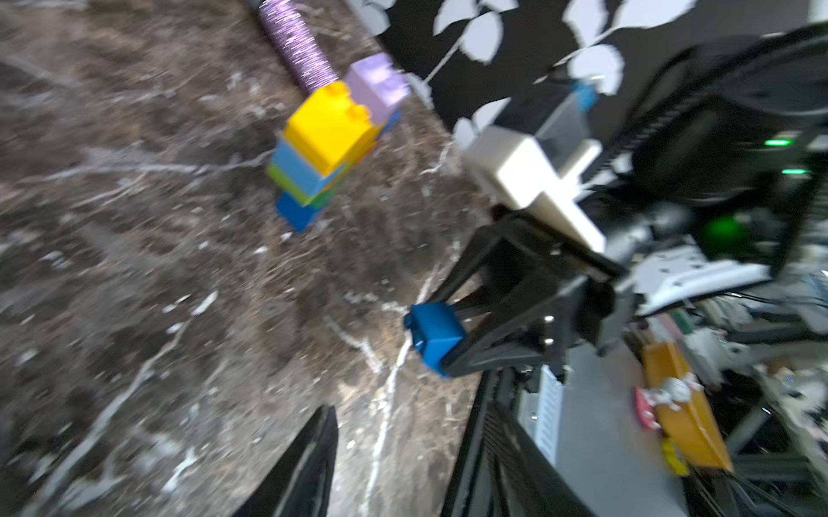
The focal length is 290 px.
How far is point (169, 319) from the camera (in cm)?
19.1
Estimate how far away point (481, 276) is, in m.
0.21
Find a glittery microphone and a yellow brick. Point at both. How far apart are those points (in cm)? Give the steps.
Glittery microphone: at (286, 29), depth: about 35.7 cm
Yellow brick: at (329, 130), depth: about 16.2 cm
Gap in the image plane: about 22.0 cm
Depth gap = 35.7 - 16.2 = 19.5 cm
Straight-line distance = sqrt(gap in the image plane^2 + depth gap^2) = sqrt(22.0^2 + 19.5^2) = 29.4 cm
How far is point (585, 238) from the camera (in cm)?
16.0
